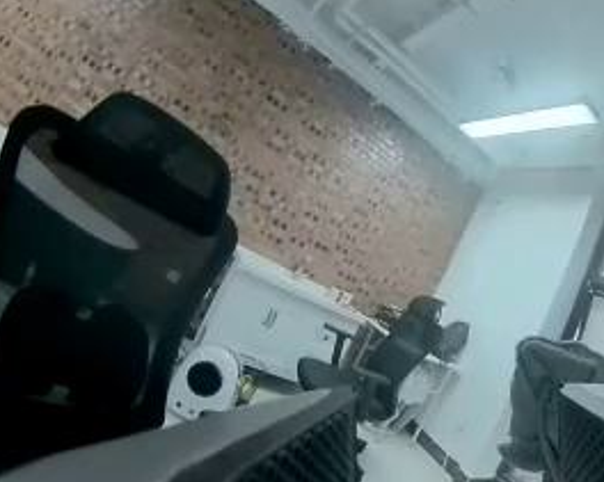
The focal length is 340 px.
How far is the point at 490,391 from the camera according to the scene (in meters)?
2.238

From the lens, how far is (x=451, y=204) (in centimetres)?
340.2

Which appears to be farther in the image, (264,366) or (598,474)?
(264,366)

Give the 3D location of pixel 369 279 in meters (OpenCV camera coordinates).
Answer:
(0.613, 0.371, 3.263)

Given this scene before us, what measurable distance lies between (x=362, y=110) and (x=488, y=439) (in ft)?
9.676

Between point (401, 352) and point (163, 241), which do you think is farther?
point (401, 352)

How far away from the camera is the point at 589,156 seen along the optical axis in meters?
2.198

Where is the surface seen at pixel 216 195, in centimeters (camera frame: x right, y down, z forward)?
(-18.3, -9.4, 78.3)

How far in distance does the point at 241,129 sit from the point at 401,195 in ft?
5.082

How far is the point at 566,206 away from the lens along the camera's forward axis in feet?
7.718

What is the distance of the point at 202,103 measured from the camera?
276.7 cm

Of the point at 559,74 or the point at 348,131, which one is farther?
the point at 348,131

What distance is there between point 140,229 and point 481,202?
3.496 metres

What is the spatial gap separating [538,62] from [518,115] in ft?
1.444

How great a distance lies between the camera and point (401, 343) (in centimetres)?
214.2

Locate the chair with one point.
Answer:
(74, 309)

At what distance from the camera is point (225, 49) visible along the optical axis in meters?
2.747

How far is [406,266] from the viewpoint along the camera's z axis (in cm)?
334.5
